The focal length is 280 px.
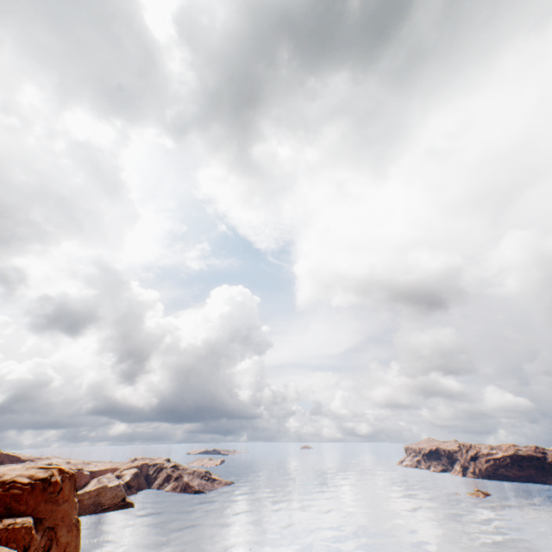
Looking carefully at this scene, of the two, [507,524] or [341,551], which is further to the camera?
[507,524]

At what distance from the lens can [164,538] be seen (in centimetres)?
6850

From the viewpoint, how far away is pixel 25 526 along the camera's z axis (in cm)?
3106

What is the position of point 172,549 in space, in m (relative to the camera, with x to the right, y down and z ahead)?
(-23.26, 61.79, 62.28)

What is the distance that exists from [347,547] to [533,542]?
144 feet

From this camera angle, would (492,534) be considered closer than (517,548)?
No

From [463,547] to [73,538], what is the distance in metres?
78.4

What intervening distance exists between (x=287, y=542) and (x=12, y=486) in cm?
6052

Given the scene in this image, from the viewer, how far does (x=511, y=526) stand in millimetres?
74562

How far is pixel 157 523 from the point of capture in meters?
78.9

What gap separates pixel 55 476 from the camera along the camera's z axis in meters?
38.6

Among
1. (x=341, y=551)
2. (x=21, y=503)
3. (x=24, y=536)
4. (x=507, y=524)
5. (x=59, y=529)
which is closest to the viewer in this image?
(x=24, y=536)

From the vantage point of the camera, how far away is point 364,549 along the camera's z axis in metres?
61.4

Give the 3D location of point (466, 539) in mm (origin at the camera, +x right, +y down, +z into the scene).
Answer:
(45866, 63546, 66562)

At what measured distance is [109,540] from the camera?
67.8 metres

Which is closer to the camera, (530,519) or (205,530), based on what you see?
(205,530)

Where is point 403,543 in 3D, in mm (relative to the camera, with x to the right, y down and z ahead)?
(29673, 62464, 64375)

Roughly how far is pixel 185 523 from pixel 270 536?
2674 centimetres

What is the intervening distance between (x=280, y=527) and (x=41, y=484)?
65.5 meters

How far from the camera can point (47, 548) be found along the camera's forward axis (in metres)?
34.1

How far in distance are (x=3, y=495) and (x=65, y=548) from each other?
11.2 m

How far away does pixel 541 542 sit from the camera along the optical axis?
2549 inches

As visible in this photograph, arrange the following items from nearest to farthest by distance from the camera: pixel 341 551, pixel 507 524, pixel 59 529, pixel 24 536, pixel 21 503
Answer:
pixel 24 536, pixel 21 503, pixel 59 529, pixel 341 551, pixel 507 524
